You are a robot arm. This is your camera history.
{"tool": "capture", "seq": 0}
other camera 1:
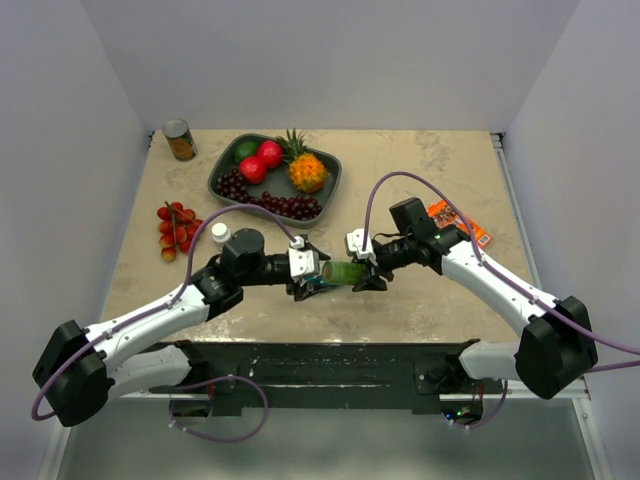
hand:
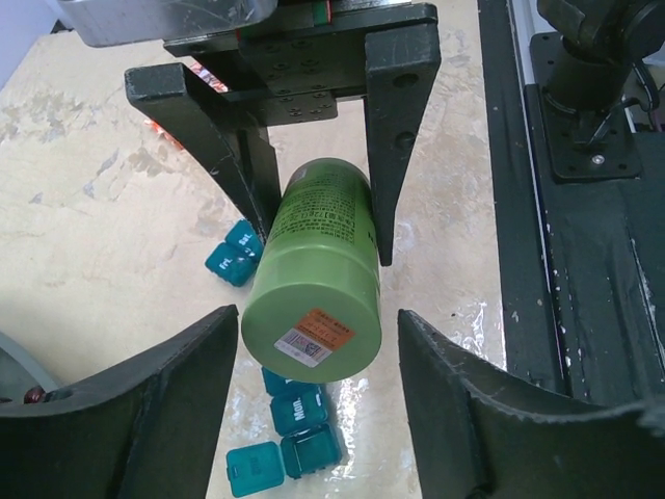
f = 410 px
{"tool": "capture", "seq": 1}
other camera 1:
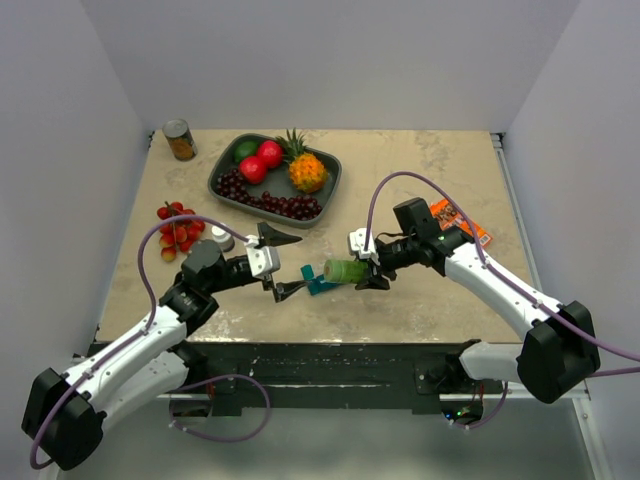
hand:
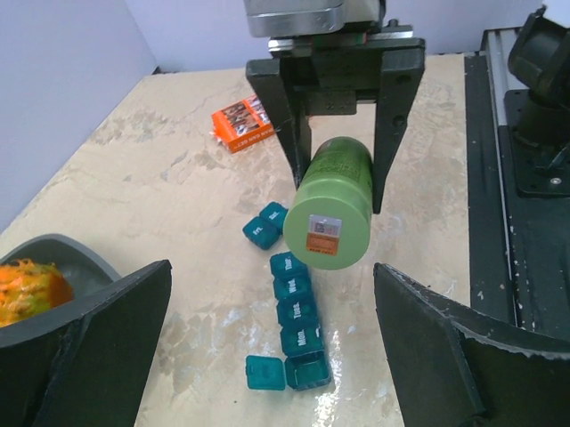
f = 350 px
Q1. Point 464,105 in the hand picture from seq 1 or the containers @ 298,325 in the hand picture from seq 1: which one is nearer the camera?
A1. the containers @ 298,325 in the hand picture from seq 1

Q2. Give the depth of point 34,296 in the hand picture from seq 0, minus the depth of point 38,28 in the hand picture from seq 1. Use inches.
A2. -7in

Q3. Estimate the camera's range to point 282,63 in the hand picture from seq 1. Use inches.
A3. 8in

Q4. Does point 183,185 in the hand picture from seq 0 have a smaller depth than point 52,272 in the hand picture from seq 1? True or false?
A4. false

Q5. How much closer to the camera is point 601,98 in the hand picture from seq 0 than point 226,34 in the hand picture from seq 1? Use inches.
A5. 16in

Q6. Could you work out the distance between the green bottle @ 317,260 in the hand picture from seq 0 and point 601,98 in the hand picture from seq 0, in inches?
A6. 14in

